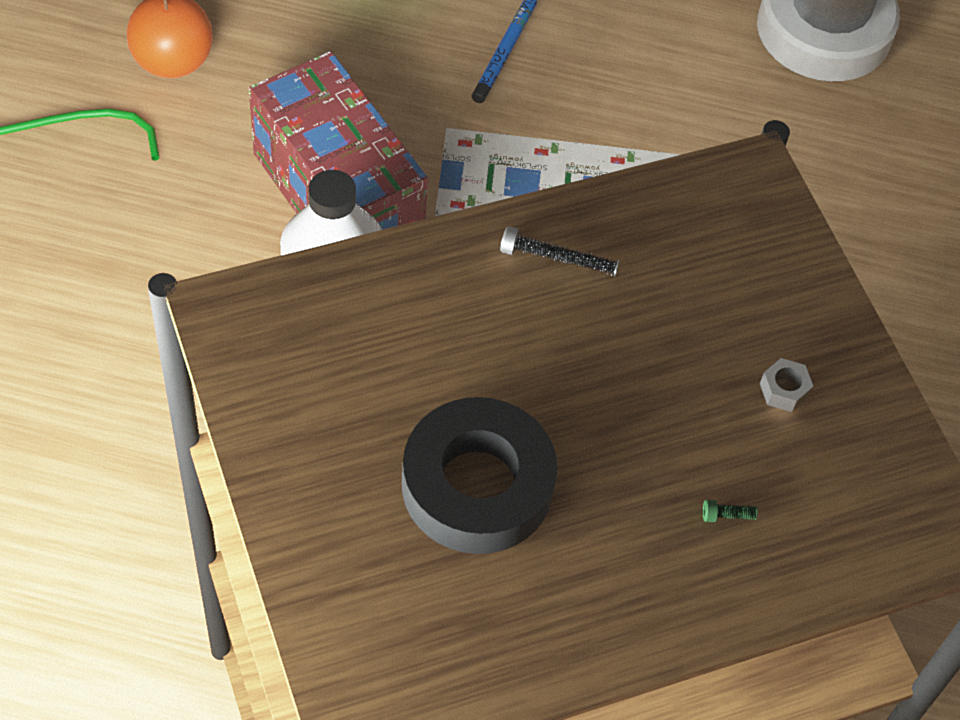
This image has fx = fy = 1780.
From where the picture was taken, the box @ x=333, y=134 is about 129.3 centimeters away.
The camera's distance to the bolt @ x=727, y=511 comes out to 75.0 centimeters.
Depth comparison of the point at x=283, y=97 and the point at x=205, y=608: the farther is the point at x=283, y=97.
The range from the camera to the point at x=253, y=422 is 76.6 centimeters.
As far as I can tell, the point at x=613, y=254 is 82.4 centimeters from the camera.
